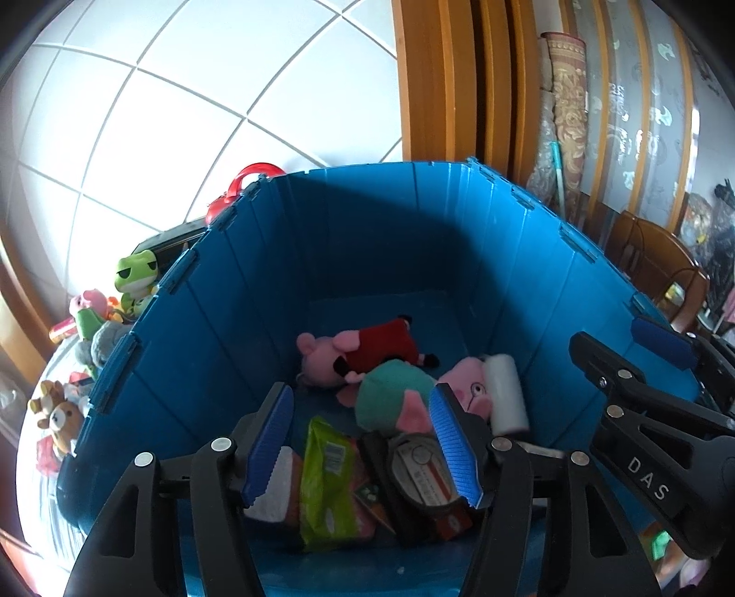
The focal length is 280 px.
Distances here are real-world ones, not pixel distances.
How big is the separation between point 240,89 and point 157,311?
0.715 m

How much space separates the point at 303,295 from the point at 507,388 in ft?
1.416

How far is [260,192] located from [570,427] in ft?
1.719

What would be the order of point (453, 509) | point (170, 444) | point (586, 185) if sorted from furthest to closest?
point (586, 185)
point (453, 509)
point (170, 444)

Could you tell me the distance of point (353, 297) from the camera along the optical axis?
63.7 centimetres

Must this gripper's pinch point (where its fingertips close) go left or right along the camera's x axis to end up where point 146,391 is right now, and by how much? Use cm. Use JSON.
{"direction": "left", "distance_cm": 15.0}

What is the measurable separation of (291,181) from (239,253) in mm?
229

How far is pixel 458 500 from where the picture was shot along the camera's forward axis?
0.252 metres

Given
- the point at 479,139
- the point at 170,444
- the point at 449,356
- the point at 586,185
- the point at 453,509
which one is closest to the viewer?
the point at 170,444

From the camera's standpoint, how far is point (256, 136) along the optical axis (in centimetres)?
63.4

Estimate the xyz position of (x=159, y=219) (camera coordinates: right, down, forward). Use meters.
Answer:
(-0.621, -0.288, 0.669)

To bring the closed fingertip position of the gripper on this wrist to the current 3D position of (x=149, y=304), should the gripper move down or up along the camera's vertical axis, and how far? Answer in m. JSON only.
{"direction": "up", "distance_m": 0.042}

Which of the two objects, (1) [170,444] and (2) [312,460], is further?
(2) [312,460]

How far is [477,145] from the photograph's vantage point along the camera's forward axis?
0.708 m

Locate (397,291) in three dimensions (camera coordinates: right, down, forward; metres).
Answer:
(0.078, -0.050, 0.632)

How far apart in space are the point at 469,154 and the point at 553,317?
2.156ft

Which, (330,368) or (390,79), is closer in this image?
(330,368)

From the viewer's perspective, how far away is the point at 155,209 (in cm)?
64.4

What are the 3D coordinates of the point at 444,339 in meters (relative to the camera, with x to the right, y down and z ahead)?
(0.158, 0.049, 0.524)

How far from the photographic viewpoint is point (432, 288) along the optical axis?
0.626m

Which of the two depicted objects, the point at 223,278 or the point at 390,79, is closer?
the point at 223,278

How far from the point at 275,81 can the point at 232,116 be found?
0.152 m

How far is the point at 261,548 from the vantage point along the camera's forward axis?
209 millimetres

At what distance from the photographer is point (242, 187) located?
24.73 inches

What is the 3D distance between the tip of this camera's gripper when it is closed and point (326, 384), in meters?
0.309

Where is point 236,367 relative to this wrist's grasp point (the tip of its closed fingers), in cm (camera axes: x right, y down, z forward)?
(-13.7, 2.4, 15.4)

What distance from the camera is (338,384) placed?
421mm
